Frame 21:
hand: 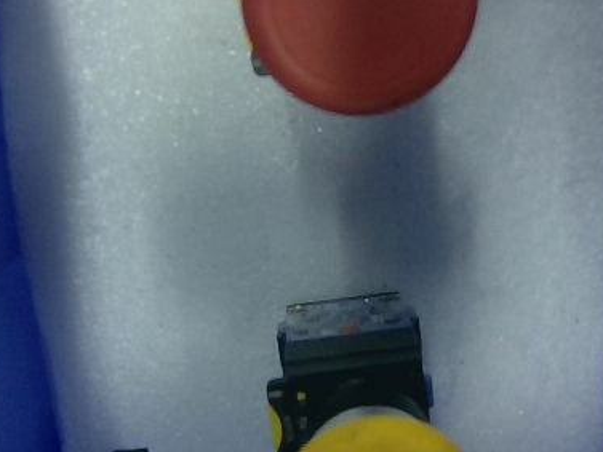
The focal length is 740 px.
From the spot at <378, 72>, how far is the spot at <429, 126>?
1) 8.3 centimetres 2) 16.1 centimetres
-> 1
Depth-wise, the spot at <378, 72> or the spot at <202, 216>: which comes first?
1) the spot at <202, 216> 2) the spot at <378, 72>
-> 2
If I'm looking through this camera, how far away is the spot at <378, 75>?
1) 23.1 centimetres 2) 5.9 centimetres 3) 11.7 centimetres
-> 3
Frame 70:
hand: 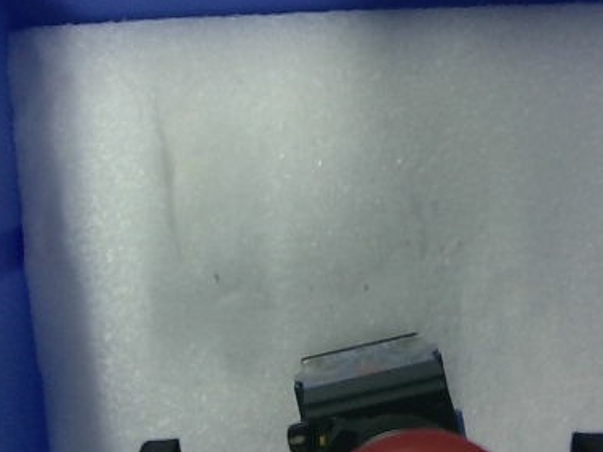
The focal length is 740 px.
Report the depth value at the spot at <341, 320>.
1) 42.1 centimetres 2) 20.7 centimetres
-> 2
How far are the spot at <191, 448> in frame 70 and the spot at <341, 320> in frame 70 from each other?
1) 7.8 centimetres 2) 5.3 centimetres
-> 2
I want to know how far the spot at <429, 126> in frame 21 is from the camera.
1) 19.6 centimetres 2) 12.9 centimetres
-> 1
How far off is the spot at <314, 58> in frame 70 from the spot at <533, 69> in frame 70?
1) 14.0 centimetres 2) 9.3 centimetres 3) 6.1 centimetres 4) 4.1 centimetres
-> 3
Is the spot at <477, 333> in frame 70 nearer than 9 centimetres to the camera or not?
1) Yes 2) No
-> 2
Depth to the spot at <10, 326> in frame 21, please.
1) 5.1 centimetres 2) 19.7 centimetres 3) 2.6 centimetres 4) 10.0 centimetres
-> 2
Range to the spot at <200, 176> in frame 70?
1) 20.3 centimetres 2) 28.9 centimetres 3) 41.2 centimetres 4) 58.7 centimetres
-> 1
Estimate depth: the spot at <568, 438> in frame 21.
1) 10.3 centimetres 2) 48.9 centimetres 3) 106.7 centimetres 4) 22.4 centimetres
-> 4
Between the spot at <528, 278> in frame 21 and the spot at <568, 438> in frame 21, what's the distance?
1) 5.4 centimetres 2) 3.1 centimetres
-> 1
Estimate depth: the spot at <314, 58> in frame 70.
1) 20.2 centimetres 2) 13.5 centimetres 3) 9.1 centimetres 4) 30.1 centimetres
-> 1
